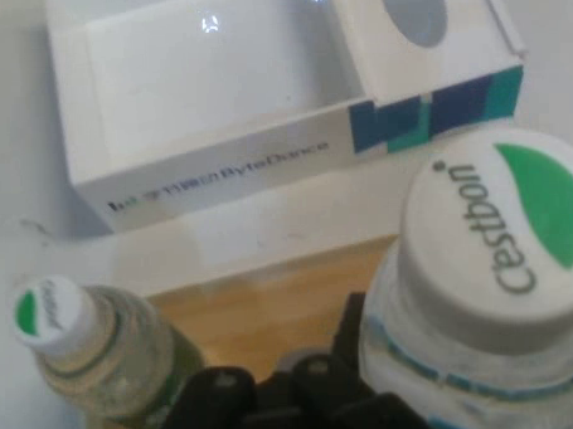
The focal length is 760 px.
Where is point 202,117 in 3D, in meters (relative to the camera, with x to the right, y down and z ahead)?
(-0.064, -0.074, 0.583)

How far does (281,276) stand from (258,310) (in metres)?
0.03

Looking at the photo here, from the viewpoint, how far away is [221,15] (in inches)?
24.45

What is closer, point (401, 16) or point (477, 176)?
point (477, 176)

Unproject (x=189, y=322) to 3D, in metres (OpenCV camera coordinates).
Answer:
(-0.064, 0.072, 0.511)

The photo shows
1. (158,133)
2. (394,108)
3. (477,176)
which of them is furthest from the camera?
(158,133)

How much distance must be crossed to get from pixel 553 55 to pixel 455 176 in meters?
0.49

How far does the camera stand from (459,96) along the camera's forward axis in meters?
0.51

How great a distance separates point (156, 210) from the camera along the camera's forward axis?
0.54 meters

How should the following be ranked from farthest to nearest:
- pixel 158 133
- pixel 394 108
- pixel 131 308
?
pixel 158 133 → pixel 394 108 → pixel 131 308

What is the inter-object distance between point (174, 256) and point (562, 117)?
0.30m

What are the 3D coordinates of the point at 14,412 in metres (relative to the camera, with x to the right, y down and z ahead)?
(-0.172, 0.126, 0.503)

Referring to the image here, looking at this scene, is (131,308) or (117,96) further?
(117,96)

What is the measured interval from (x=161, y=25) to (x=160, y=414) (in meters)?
0.33

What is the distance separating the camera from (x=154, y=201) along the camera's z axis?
20.75 inches

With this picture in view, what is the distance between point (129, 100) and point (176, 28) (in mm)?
74

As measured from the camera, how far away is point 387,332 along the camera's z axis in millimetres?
140

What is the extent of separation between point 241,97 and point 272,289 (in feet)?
0.53

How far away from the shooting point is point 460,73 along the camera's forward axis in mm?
501

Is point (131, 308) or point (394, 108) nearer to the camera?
point (131, 308)

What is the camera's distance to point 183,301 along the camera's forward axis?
1.687 feet

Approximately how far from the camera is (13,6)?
647 mm

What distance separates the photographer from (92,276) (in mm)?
539
